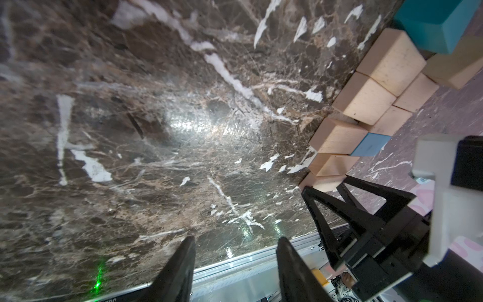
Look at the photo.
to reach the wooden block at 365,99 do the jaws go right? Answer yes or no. yes
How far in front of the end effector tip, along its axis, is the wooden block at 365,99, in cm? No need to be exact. 8
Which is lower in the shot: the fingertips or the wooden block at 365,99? the fingertips
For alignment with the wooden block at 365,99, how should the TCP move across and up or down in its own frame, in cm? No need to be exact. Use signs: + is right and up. 11, 6
